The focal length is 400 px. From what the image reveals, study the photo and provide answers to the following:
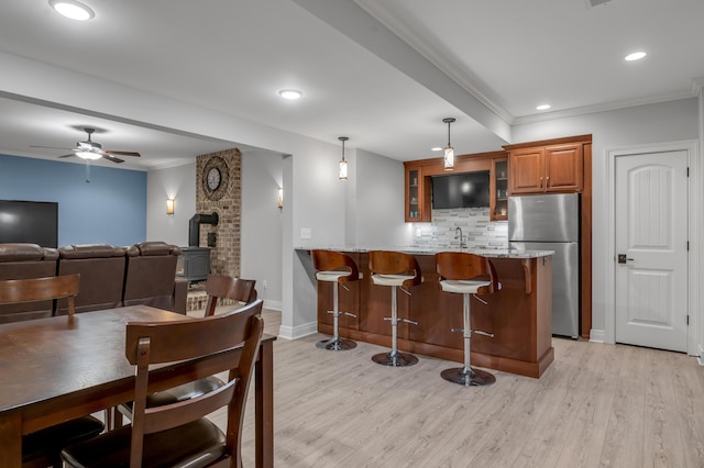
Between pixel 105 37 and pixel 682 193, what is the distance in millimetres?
5051

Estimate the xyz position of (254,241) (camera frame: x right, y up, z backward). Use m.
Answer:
(-1.60, -0.12, -6.49)

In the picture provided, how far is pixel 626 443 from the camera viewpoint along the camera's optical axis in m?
2.23

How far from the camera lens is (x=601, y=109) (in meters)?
4.28

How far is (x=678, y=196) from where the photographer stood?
3.91 m

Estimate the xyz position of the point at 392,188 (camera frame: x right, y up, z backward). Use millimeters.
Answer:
(629, 715, -6191)

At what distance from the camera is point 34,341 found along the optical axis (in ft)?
4.76

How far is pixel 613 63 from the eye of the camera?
10.6 feet

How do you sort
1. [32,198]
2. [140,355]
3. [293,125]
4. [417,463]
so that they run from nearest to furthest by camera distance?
[140,355] → [417,463] → [293,125] → [32,198]

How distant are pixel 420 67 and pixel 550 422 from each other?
2.61 meters

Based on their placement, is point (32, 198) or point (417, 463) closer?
point (417, 463)

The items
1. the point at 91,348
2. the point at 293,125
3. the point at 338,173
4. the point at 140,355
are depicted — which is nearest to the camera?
the point at 140,355

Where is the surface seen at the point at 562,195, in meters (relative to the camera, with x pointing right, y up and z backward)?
(2.35, 0.44, -4.40)

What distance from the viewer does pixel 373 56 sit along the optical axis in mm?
2559

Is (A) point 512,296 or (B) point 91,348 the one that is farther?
(A) point 512,296

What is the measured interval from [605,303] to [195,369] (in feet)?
14.5

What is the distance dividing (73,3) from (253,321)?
2021 millimetres

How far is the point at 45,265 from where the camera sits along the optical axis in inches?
136

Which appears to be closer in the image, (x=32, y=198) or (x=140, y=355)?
(x=140, y=355)

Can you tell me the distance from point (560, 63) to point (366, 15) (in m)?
1.79

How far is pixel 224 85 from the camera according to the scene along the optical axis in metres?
3.14

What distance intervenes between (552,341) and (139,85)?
4.70 metres

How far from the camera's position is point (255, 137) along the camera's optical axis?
4.16 meters
